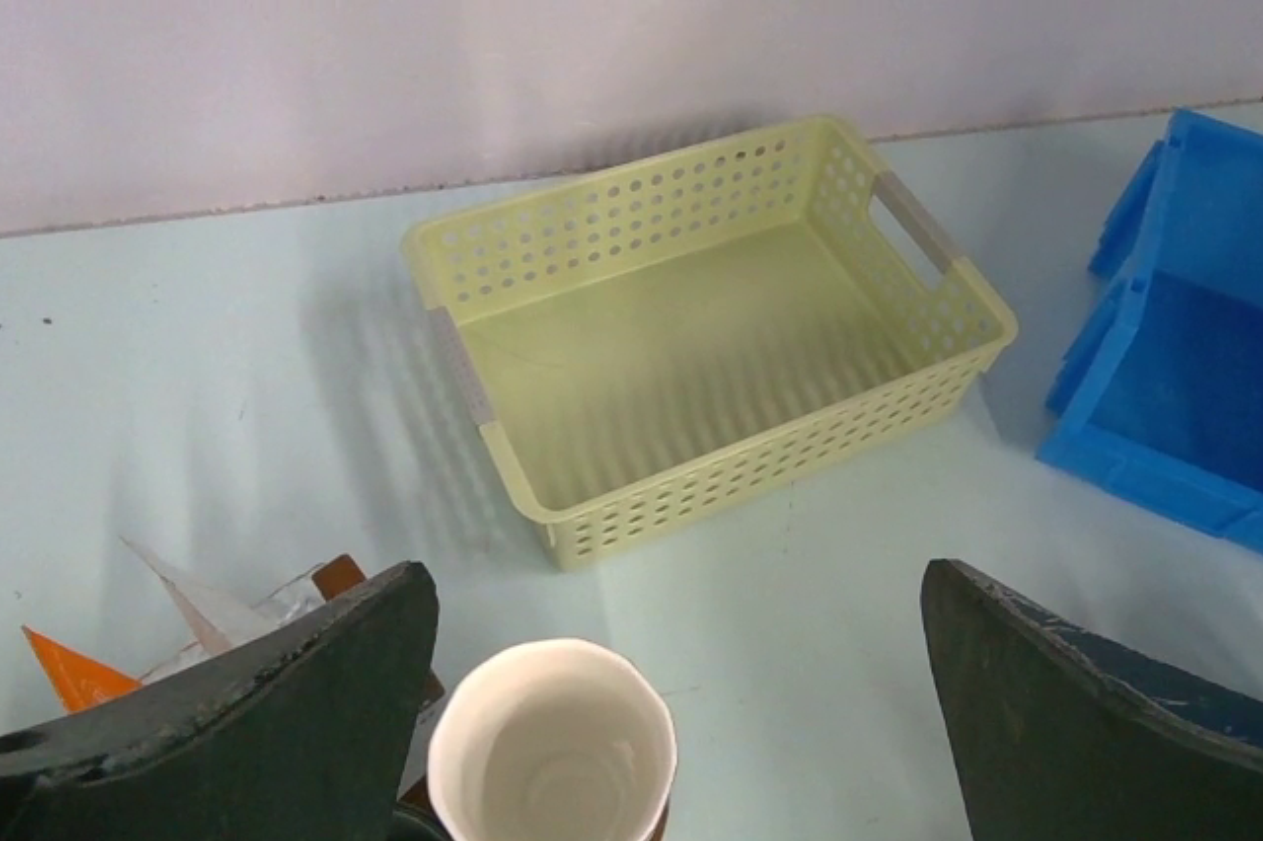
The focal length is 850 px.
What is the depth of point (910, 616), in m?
0.47
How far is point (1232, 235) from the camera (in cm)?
57.0
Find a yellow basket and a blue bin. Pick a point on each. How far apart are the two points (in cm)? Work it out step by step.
Yellow basket: pixel (699, 334), depth ≈ 56.0 cm
Blue bin: pixel (1246, 395), depth ≈ 56.2 cm
Difference in the image plane ≈ 36.7 cm
Depth difference = 56.2 - 56.0 = 0.2 cm
Distance = sqrt(difference in the image plane^2 + depth difference^2) = sqrt(36.7^2 + 0.2^2) = 36.7 cm
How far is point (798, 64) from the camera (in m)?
0.62
